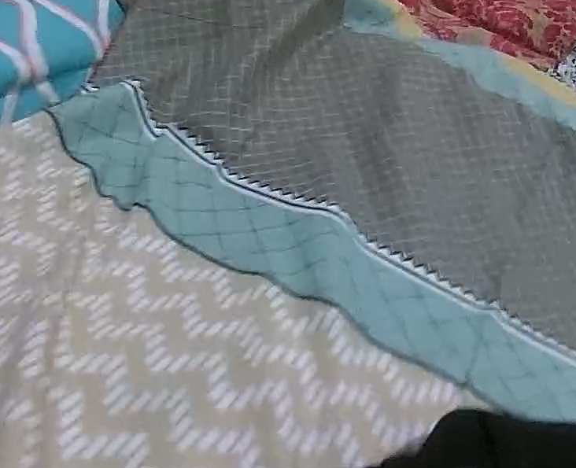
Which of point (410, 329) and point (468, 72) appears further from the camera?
point (468, 72)

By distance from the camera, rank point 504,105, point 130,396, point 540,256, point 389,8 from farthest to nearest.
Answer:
1. point 389,8
2. point 504,105
3. point 540,256
4. point 130,396

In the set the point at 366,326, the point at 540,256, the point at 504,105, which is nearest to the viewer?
the point at 366,326

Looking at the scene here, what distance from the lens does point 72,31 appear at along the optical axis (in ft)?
1.586

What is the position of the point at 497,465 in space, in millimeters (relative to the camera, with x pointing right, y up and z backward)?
(91, -98, -229)

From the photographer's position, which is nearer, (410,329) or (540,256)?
(410,329)

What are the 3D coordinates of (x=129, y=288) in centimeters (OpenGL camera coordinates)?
(-9.4, -3.0, -34.1)

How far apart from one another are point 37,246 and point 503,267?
12.89 inches

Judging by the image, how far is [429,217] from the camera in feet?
1.459

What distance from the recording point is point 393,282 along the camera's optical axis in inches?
15.32

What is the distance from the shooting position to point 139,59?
0.516 metres

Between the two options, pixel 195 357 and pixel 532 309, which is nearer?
pixel 195 357

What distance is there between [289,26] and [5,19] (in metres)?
0.250

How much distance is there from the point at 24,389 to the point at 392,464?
0.166 metres

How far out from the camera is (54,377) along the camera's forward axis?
26.7cm

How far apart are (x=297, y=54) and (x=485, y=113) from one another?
0.179 metres

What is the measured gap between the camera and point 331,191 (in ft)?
1.475

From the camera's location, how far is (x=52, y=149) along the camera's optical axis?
42.5 cm

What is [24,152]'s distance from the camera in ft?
1.333

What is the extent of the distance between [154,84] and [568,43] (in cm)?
57.8

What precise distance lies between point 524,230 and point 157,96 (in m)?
0.326

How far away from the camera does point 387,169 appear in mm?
469

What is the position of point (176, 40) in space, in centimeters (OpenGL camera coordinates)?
(-10.3, 18.4, -52.6)
